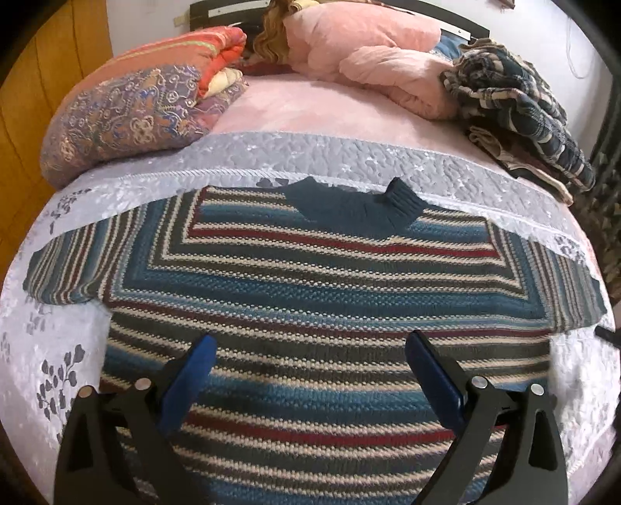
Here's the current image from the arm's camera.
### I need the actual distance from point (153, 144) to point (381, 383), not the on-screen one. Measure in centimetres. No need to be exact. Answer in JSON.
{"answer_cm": 53}

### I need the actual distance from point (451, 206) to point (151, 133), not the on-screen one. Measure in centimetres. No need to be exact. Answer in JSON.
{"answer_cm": 54}

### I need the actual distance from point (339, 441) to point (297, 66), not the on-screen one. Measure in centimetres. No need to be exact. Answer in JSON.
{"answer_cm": 113}

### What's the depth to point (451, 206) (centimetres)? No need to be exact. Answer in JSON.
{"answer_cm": 32}

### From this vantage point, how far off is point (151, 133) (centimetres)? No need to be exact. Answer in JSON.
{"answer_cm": 32}

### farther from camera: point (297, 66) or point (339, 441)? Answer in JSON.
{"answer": "point (297, 66)"}

